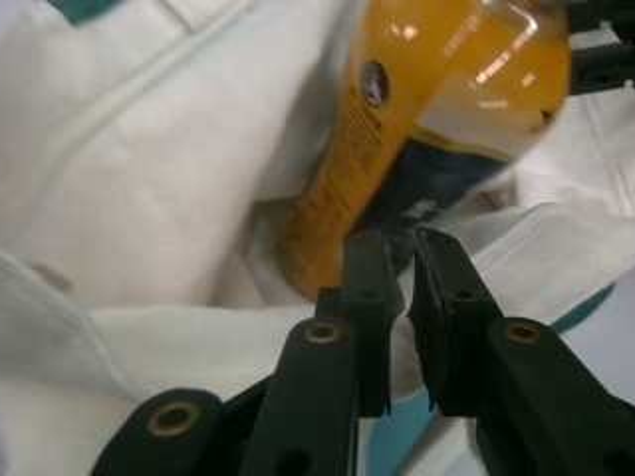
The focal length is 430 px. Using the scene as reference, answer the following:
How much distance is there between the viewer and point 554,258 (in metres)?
0.12

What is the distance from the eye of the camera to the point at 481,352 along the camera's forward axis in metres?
0.07

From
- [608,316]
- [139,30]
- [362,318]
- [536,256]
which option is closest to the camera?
[362,318]

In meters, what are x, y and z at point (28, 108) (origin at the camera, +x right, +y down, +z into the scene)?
(-0.075, -0.034, 0.119)

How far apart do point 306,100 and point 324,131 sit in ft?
0.06

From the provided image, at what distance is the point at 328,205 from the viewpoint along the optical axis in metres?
0.15

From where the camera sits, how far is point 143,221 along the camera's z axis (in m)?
0.12

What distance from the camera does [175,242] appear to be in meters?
0.12

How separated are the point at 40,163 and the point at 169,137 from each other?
0.03 meters

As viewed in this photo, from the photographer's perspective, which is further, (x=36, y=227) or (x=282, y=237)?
(x=282, y=237)

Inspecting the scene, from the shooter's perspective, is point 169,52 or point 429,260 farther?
point 169,52

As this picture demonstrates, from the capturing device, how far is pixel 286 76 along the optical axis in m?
0.14

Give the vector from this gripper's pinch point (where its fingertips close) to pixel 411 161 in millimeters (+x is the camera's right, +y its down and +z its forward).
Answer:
(5, -28, 1)

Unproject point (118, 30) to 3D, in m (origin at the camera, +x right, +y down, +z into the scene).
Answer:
(-0.060, -0.063, 0.136)

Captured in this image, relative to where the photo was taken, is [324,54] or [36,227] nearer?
[36,227]

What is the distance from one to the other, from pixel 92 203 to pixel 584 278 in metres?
0.14

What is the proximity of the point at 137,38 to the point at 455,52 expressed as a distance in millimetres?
100

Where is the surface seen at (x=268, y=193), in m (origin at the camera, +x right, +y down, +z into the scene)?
(-0.020, -0.019, 0.189)

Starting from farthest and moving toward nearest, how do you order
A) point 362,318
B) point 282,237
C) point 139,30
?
point 282,237 > point 139,30 > point 362,318

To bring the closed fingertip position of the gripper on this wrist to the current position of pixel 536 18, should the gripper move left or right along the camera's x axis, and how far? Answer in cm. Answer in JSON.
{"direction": "right", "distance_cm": 2.8}

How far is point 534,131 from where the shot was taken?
0.337 ft

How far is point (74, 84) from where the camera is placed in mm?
128

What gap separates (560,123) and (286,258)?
0.18 metres

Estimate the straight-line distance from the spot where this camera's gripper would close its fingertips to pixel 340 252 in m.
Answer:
0.05

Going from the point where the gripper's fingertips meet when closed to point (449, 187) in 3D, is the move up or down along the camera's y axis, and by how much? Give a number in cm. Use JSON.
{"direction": "up", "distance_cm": 2.2}

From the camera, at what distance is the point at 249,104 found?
5.09 inches

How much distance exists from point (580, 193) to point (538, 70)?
5.74 inches
